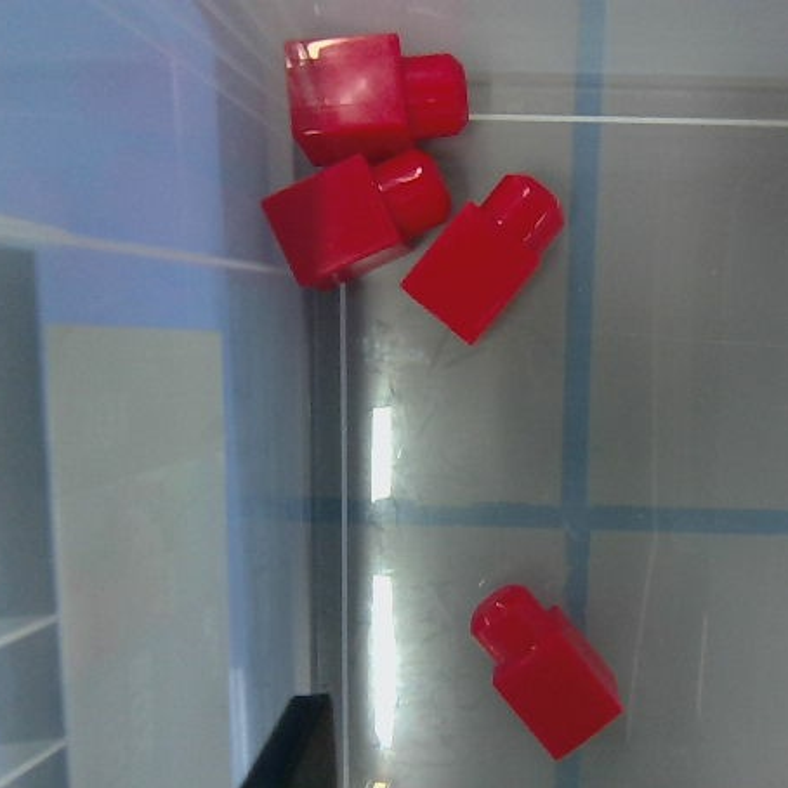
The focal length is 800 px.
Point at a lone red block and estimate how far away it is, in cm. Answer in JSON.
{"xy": [552, 669], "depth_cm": 28.4}
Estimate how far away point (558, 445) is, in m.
0.31
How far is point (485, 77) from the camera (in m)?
0.29
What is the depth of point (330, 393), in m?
0.31
